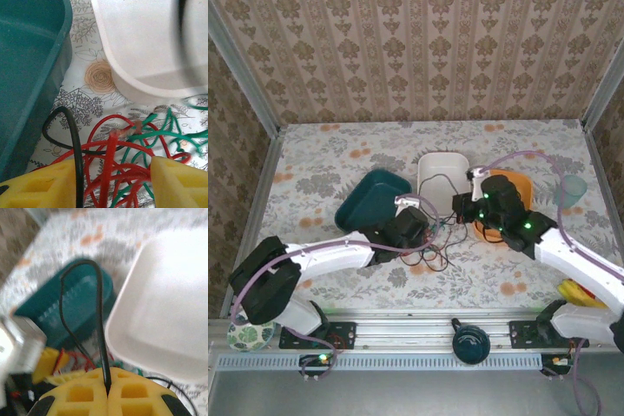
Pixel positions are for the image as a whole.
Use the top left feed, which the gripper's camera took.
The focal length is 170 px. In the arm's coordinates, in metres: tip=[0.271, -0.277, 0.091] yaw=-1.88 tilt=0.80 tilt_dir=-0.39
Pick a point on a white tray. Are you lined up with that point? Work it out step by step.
White tray: at (167, 43)
Where the gripper would land if lowered straight down: (109, 165)
Error right in the image: about 0.072 m
Error up in the image: about 0.139 m
Image right, in the arm's axes = (cos(yaw), sin(yaw)) = (cos(-1.88), sin(-1.88)) = (-0.304, -0.953)
Image up, in the arm's axes = (-sin(yaw), cos(yaw)) = (0.953, -0.304)
Move = error right * image right + error up * image up = 0.072 * (-0.304, -0.953) + 0.139 * (0.953, -0.304) = (0.111, -0.111) m
New position = tip + move = (0.271, -0.277) + (0.111, -0.111) = (0.382, -0.388) m
Distance to move = sqrt(0.111^2 + (-0.111)^2) = 0.157 m
Lined up (within 0.02 m)? 0.157 >= 0.02, so no
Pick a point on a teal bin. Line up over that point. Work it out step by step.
Teal bin: at (7, 86)
Where the gripper would land if lowered straight down: (109, 165)
Error right in the image: about -0.109 m
Error up in the image: about 0.081 m
Image right, in the arm's axes = (cos(yaw), sin(yaw)) = (cos(-1.88), sin(-1.88)) = (-0.304, -0.953)
Image up, in the arm's axes = (-sin(yaw), cos(yaw)) = (0.953, -0.304)
Move = error right * image right + error up * image up = -0.109 * (-0.304, -0.953) + 0.081 * (0.953, -0.304) = (0.110, 0.079) m
New position = tip + move = (0.271, -0.277) + (0.110, 0.079) = (0.381, -0.198) m
Distance to move = sqrt(0.110^2 + 0.079^2) = 0.135 m
Already lined up (within 0.02 m)? 0.135 >= 0.02, so no
